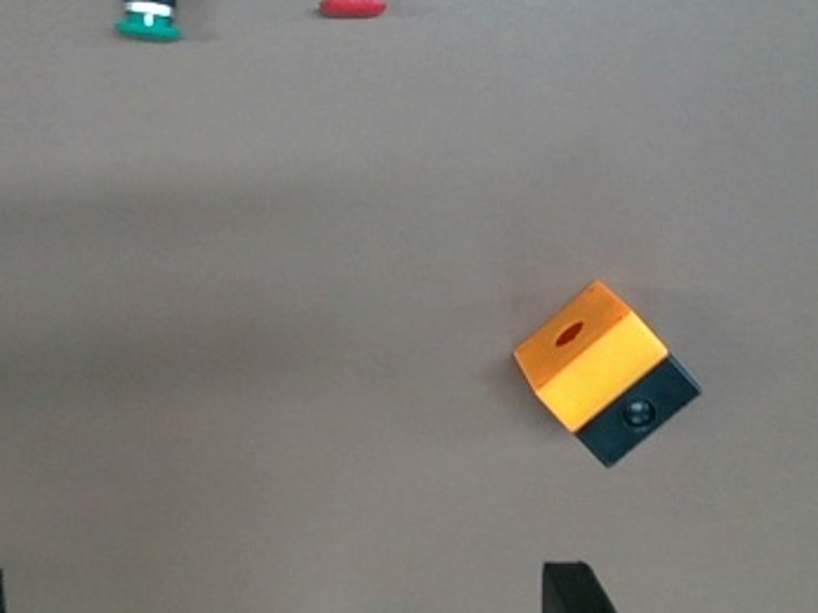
The true width of the orange-and-black block near <595, 364> is 9 centimeters.
